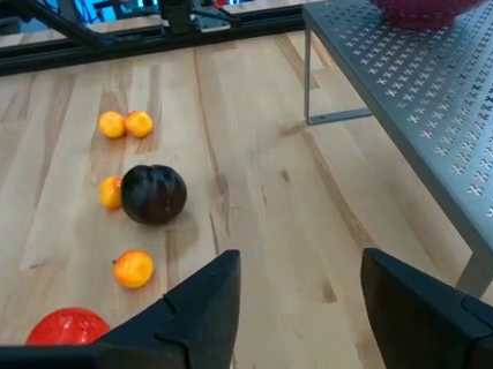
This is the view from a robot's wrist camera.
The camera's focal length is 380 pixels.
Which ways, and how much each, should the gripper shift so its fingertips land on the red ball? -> 14.5cm to the left, 10.6cm down, 10.8cm forward
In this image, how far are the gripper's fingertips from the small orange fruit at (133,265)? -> 23.1cm
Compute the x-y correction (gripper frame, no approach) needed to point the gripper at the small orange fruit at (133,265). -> 12.4cm to the left, 9.5cm down
